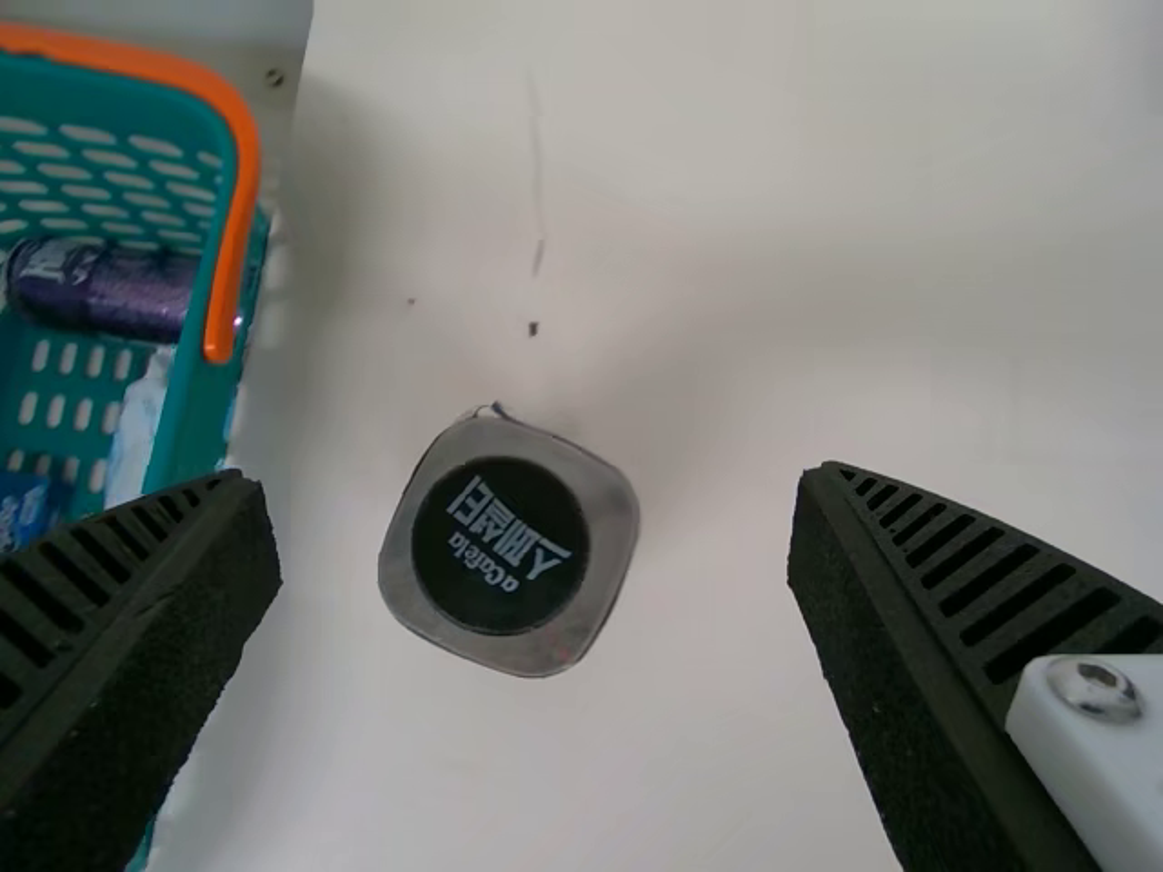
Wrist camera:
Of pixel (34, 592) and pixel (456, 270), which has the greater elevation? pixel (34, 592)
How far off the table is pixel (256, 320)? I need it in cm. 0 cm
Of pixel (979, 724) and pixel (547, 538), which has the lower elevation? pixel (547, 538)
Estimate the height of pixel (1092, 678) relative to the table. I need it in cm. 26 cm
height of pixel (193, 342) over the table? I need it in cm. 7 cm
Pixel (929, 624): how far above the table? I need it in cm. 24 cm
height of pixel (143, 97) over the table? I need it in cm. 3 cm
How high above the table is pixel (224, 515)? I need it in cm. 22 cm
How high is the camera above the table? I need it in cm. 32 cm
